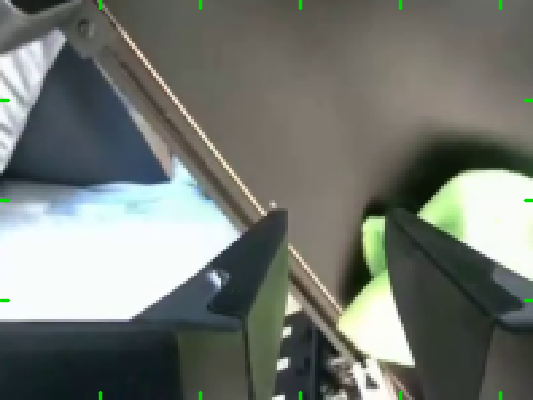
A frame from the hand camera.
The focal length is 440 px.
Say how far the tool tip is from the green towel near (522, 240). Around 0.130 m, I'd say.
